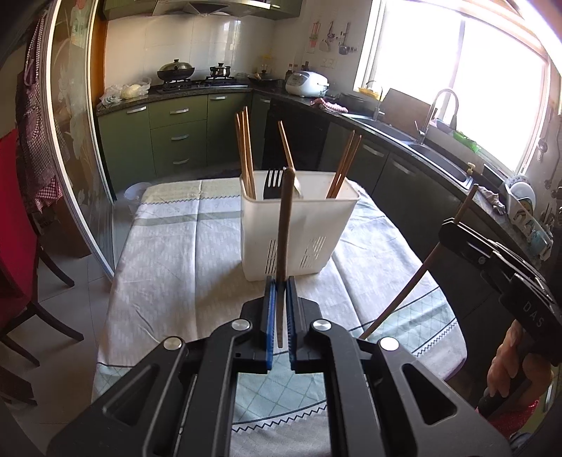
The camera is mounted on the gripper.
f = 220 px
Which is further off, the white utensil caddy at pixel (299, 236) or the spot at pixel (344, 72)? Answer in a sentence.
Of the white utensil caddy at pixel (299, 236) and the spot at pixel (344, 72), the one farther from the camera is the spot at pixel (344, 72).
Which is further off, the tablecloth at pixel (169, 253) or the spot at pixel (250, 113)? Answer in a sentence.
Of the tablecloth at pixel (169, 253) and the spot at pixel (250, 113), the one farther from the camera is the spot at pixel (250, 113).
Which is further off, the spot at pixel (187, 293) or the spot at pixel (104, 177)? Answer in a sentence.
Of the spot at pixel (187, 293) and the spot at pixel (104, 177), the one farther from the camera is the spot at pixel (104, 177).
Which is further off, the spot at pixel (322, 79) or the spot at pixel (425, 166)? Answer in a sentence.
Of the spot at pixel (322, 79) and the spot at pixel (425, 166), the one farther from the camera is the spot at pixel (322, 79).
So how far away from us is the spot at pixel (222, 233) in this picture? [cm] Answer in a sentence.
The picture puts the spot at pixel (222, 233) at a depth of 39.4 centimeters.
Please determine how far apart the white utensil caddy at pixel (299, 236) and the tablecloth at pixel (169, 253) are. [cm] Answer in a sentence.
Between the white utensil caddy at pixel (299, 236) and the tablecloth at pixel (169, 253), the distance is 22.9 centimeters.
In the actual world, the spot at pixel (187, 293) is how far from the spot at pixel (425, 166)? [cm] Answer in a sentence.
The real-world distance between the spot at pixel (187, 293) and the spot at pixel (425, 166) is approximately 95.1 centimeters.
